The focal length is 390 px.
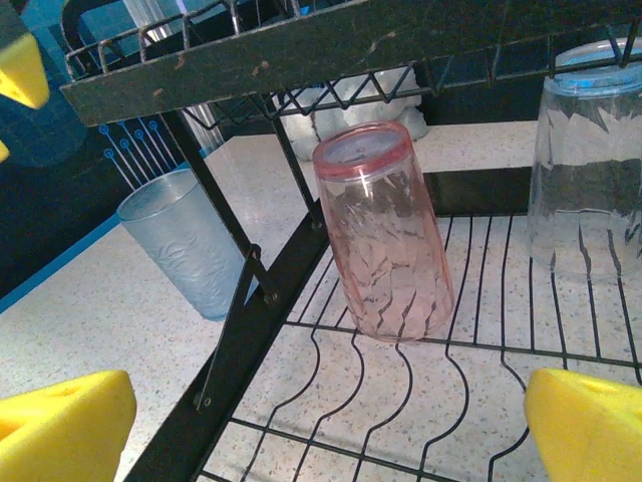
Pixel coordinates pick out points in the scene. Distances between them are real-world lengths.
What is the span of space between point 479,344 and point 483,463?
0.083m

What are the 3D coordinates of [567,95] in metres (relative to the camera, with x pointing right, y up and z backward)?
(0.142, 0.087, -0.226)

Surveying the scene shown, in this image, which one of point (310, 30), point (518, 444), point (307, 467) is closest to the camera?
point (310, 30)

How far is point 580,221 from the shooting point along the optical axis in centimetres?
27.0

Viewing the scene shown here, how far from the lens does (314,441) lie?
274mm

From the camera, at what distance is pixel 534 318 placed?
29.5 centimetres

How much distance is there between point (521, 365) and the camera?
0.887 ft

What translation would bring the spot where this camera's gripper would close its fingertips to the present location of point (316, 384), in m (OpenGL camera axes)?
(-0.006, -0.076, -0.218)

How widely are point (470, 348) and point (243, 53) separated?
0.257m

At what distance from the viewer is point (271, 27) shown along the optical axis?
113mm

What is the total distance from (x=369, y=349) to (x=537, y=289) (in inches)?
5.63

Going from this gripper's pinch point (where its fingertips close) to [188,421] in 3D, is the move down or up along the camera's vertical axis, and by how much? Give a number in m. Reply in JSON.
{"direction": "down", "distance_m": 0.077}

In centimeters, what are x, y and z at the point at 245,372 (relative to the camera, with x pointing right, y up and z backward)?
(-5.8, -9.5, -29.4)

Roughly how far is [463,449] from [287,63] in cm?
24.0

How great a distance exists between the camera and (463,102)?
21.89 inches

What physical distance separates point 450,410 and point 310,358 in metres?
0.120

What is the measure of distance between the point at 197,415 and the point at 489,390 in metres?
0.195

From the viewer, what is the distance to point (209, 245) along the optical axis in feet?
1.159

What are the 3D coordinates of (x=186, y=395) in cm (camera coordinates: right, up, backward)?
(-8.7, -9.5, -24.9)

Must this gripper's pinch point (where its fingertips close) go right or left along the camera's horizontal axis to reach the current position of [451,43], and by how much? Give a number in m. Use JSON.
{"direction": "right", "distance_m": 0.032}

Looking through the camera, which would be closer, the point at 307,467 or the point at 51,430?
the point at 51,430

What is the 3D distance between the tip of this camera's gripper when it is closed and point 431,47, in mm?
91

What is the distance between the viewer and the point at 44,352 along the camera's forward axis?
45.7cm

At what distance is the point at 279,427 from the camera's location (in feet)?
0.956

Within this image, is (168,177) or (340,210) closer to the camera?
(340,210)

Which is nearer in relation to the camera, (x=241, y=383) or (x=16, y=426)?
(x=16, y=426)

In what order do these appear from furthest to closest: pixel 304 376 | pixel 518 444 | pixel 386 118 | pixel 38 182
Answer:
1. pixel 38 182
2. pixel 386 118
3. pixel 304 376
4. pixel 518 444
